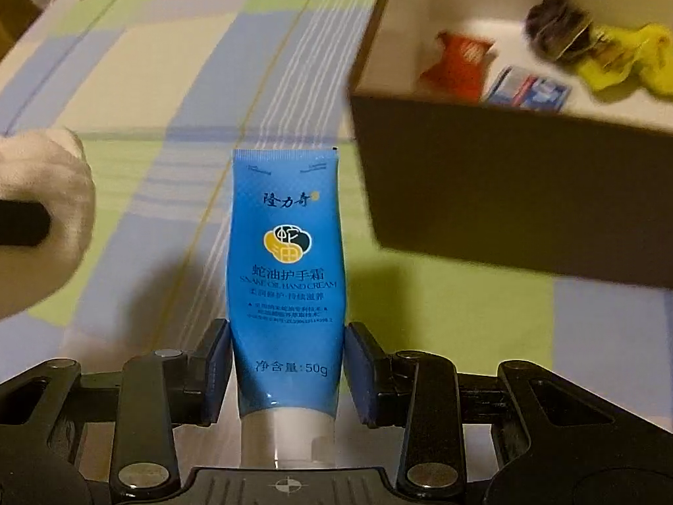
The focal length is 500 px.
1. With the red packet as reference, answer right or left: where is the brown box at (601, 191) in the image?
right
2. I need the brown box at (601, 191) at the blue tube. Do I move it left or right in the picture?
left
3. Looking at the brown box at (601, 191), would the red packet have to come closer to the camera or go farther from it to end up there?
closer
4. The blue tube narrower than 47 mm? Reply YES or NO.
YES.
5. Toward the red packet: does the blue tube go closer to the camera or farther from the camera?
farther
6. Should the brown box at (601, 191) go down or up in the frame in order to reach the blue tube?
down
